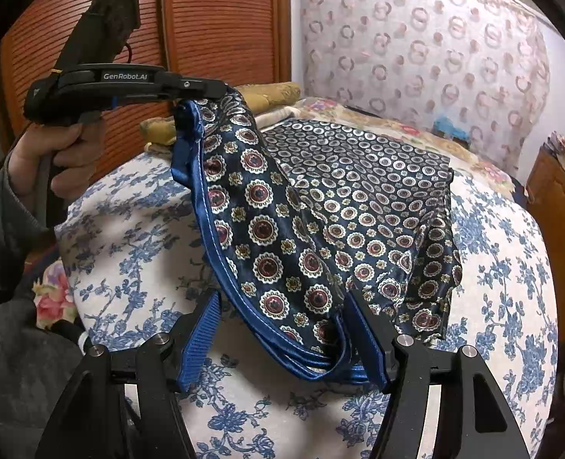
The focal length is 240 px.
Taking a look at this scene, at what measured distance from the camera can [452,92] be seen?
4.234 ft

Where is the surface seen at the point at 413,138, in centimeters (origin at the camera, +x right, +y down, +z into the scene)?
(71.6, -50.0, 108.6)

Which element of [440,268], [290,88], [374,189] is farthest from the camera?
[290,88]

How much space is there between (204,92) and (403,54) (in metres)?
2.063

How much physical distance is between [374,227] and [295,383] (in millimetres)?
146

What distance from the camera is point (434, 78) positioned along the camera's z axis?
131.4 cm

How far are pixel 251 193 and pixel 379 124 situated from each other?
53.14 inches

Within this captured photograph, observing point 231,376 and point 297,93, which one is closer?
point 231,376

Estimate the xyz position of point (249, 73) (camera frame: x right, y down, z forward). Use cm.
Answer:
(-17.7, -82.8, 104.3)

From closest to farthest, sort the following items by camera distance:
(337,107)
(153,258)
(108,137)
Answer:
(153,258) < (108,137) < (337,107)

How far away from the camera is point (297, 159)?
0.289 m

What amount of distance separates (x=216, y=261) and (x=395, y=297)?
0.407 ft

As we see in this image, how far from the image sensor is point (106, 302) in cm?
15.6

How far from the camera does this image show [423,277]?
15.0 centimetres

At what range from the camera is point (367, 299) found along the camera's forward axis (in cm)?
15.3

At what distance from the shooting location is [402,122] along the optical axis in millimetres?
1726

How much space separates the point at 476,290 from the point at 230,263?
212mm

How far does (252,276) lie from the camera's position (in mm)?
121

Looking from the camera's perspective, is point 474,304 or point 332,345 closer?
point 332,345

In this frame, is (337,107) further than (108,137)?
Yes

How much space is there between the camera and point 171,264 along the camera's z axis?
0.616 ft

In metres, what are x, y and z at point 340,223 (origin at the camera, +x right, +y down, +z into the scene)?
(0.052, -0.005, 0.208)

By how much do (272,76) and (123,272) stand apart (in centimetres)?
138.3
